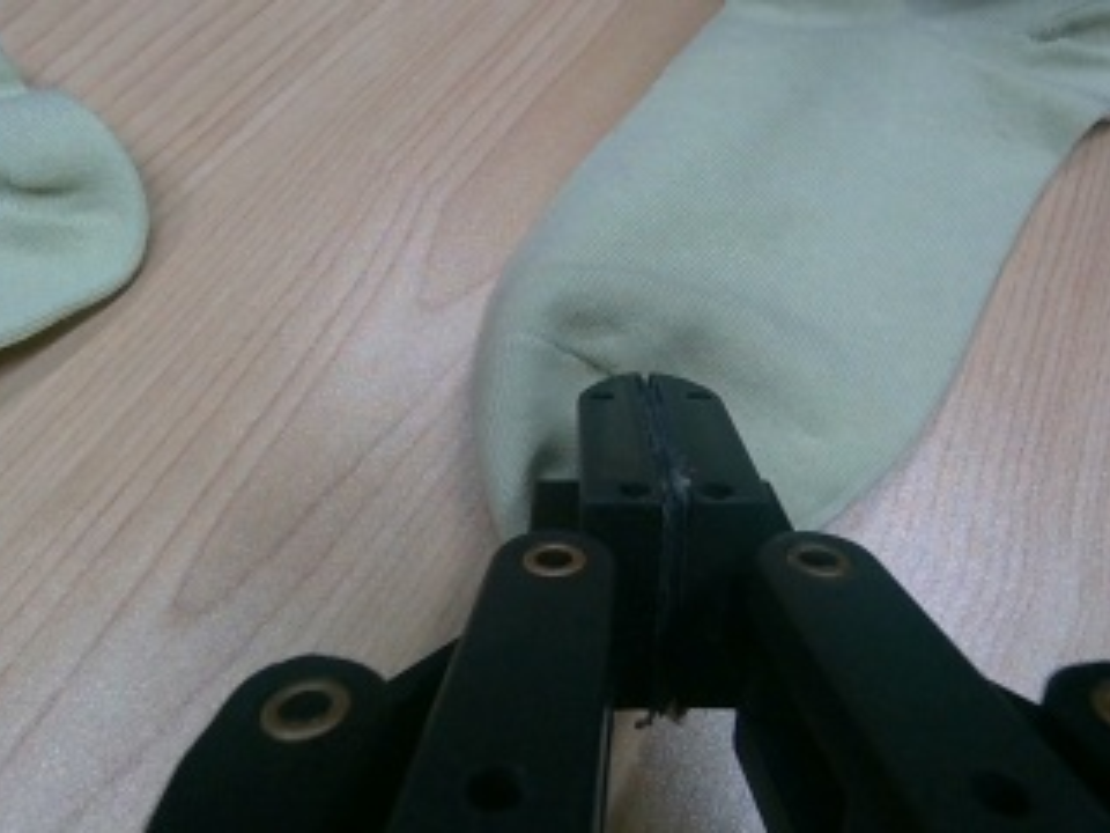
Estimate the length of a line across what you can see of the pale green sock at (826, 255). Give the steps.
Actual size ≈ 7.5 cm
Endpoints: (631, 116), (962, 352)
Apparent size = √((962 - 631)² + (352 - 116)²) = 407 px
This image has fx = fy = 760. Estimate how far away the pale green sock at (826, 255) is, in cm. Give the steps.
Depth = focal length · actual size / apparent size = 760 · 7.5 / 407 = 14.0 cm
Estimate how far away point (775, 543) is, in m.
0.071
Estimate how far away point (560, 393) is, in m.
0.104
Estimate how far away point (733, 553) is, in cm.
7.4
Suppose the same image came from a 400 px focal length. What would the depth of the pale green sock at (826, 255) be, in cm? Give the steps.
Depth = focal length · actual size / apparent size = 400 · 7.5 / 407 = 7.4 cm
